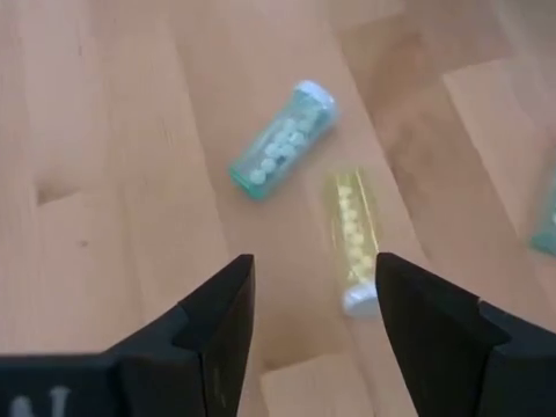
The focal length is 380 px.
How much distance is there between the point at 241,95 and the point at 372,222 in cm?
10.6

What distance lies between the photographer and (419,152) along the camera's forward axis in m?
0.199

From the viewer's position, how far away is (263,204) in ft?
0.648

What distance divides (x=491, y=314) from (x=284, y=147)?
0.136 metres

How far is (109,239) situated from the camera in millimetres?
199

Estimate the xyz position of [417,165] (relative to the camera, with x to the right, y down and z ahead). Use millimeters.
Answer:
(75, -23, 197)

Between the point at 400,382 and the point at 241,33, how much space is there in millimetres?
216

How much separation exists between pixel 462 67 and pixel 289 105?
4.28 inches

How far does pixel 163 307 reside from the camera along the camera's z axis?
18.6 centimetres

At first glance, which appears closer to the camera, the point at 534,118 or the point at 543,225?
the point at 543,225

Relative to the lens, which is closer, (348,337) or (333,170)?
(348,337)

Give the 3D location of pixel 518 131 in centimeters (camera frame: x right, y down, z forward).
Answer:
(13.2, -4.2, 19.8)

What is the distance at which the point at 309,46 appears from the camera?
22.6 cm

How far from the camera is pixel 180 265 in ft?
0.627

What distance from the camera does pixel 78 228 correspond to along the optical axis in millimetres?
202

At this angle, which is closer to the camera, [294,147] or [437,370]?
[437,370]

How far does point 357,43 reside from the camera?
0.224 m

